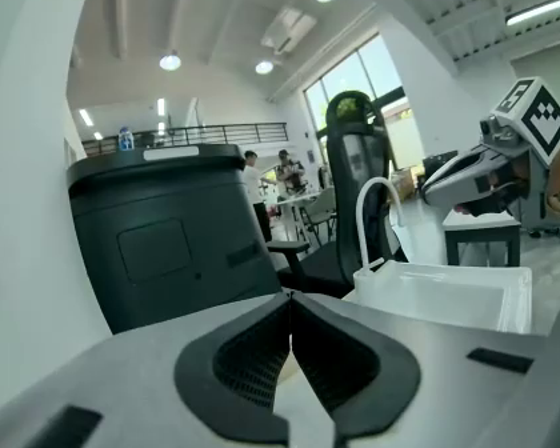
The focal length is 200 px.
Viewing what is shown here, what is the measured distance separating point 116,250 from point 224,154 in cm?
35.1

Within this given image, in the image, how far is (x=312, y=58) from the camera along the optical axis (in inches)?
161.40

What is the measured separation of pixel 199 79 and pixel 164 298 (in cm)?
608.7

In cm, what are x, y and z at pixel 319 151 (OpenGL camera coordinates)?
(119.9, 217.9, -573.2)

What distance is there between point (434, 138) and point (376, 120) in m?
3.721

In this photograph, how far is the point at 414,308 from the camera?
0.582 m

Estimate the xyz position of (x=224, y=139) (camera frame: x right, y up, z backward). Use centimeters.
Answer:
(-152.8, 229.0, -506.1)

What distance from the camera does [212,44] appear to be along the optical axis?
3.842m

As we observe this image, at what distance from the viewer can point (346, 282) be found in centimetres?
70.8

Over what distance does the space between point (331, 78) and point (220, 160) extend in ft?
19.275

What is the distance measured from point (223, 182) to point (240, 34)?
5.631m

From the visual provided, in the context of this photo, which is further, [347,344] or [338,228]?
[338,228]

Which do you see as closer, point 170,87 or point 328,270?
point 328,270

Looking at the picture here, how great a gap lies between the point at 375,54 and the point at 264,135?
376.6 centimetres

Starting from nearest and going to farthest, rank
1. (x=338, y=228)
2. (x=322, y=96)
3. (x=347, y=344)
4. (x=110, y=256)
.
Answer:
(x=347, y=344) < (x=110, y=256) < (x=338, y=228) < (x=322, y=96)

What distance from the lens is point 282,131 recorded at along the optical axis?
19.735 ft

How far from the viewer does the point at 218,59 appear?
172.02 inches

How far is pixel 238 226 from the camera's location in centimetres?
58.4

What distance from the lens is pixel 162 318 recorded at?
431 mm

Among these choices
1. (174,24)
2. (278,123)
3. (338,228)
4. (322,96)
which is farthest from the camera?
(278,123)

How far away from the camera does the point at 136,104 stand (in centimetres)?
383.8

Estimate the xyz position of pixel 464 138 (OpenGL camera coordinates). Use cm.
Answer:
(332.1, 141.4, -261.6)

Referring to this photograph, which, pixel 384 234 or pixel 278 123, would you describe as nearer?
pixel 384 234
